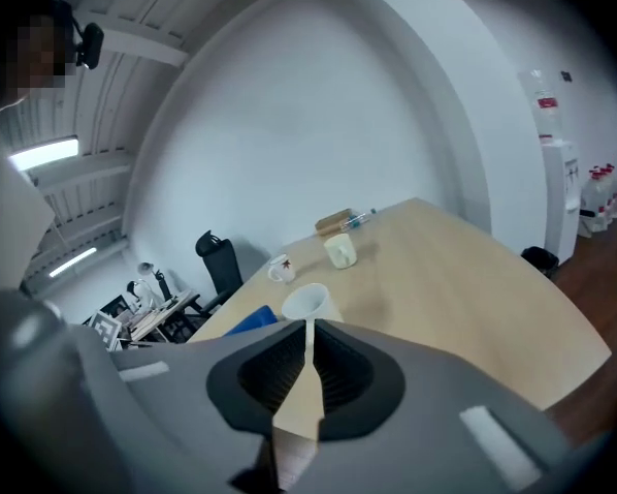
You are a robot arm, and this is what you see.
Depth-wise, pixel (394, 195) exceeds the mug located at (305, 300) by 0.553 m.
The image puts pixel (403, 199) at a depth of 0.820 m.
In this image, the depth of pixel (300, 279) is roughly 0.558 m.
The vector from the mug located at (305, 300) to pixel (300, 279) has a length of 0.286 m.
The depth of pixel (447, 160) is 0.633 m.
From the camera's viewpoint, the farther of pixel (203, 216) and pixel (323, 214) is pixel (203, 216).
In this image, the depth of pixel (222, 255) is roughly 1.150 m.
